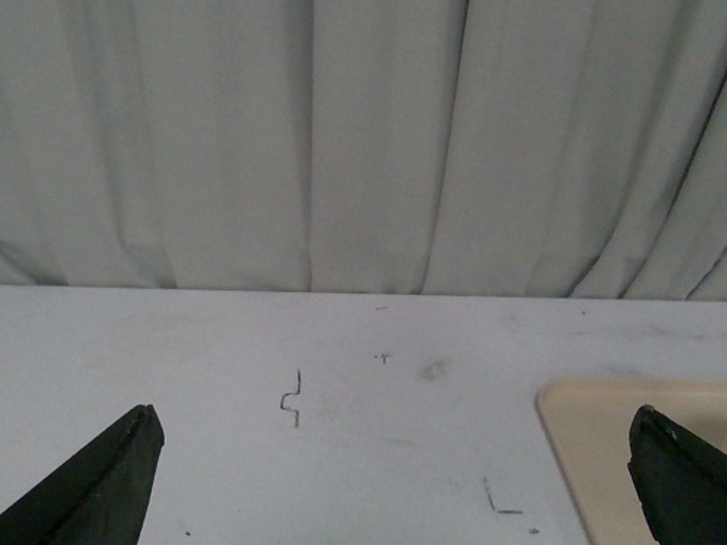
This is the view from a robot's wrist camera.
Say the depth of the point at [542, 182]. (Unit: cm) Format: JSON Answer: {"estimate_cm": 53.7}
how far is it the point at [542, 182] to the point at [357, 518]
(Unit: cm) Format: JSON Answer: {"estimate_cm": 33.6}
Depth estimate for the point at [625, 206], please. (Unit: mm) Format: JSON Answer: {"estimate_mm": 561}
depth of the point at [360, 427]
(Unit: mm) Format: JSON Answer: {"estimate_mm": 453}
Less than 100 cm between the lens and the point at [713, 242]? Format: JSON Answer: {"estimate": true}
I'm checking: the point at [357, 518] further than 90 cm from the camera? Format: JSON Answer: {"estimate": false}
